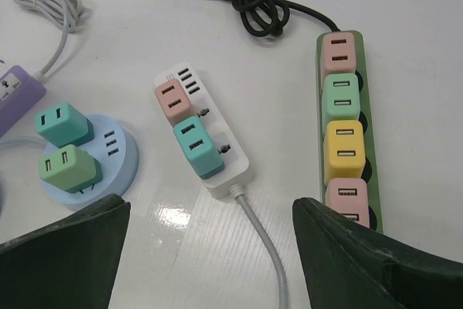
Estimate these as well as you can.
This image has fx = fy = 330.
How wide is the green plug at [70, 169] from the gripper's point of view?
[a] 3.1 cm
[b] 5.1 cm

[b] 5.1 cm

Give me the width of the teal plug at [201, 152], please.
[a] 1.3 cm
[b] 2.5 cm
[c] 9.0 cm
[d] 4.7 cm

[b] 2.5 cm

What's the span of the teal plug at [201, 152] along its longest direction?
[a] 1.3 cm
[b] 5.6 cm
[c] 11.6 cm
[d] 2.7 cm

[b] 5.6 cm

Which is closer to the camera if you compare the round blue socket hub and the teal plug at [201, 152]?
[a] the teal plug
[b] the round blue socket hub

[a] the teal plug

